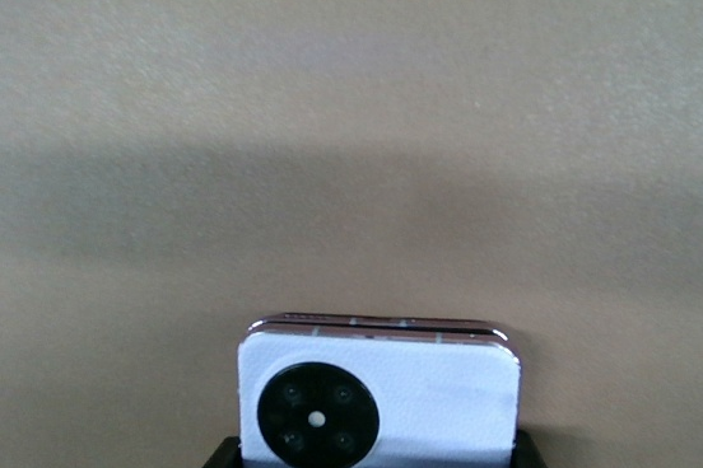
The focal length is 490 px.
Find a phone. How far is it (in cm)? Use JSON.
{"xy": [377, 420], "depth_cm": 12.2}
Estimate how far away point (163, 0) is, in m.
0.118
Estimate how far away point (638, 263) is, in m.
0.127
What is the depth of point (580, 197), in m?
0.124
